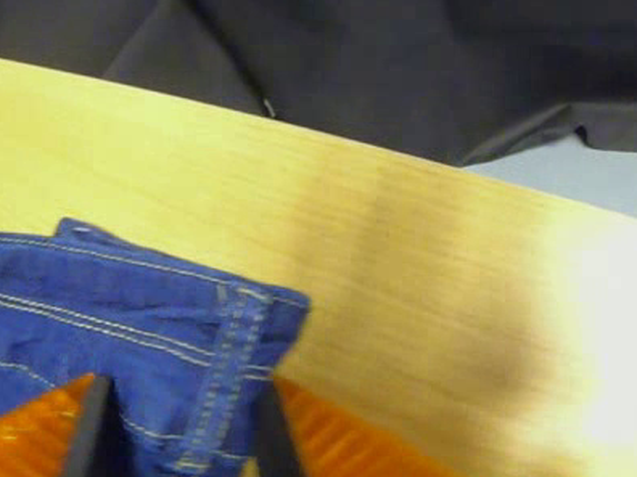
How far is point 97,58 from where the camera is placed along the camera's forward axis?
412mm

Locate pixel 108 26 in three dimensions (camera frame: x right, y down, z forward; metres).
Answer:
(-0.185, -0.221, 0.404)

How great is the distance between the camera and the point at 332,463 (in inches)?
3.62

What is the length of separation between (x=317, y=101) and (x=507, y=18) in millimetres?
255

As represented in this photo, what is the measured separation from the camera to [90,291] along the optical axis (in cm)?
14.6

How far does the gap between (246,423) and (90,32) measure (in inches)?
16.34

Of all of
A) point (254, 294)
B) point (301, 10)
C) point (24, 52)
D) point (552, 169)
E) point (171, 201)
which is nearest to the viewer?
point (254, 294)

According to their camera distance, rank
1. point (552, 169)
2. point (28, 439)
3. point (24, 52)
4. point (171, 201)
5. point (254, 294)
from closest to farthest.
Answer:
point (28, 439)
point (254, 294)
point (171, 201)
point (24, 52)
point (552, 169)

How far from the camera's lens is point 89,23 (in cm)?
38.4

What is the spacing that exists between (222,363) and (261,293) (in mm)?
23

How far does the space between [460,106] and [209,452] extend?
0.51 m

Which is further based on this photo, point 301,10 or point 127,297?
point 301,10

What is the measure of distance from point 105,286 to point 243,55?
451 mm

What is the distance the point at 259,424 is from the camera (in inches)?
4.68

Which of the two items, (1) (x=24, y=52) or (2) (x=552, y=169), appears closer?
(1) (x=24, y=52)

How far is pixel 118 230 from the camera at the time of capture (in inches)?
6.71

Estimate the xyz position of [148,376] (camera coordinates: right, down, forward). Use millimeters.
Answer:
(-44, 44, 131)

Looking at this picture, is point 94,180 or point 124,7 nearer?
point 94,180

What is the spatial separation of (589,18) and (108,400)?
1.527ft

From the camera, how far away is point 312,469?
0.09m

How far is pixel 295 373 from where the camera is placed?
0.460ft

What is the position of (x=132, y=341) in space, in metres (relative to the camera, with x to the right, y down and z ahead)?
(-0.051, 0.034, 0.137)

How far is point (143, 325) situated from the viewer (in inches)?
5.47
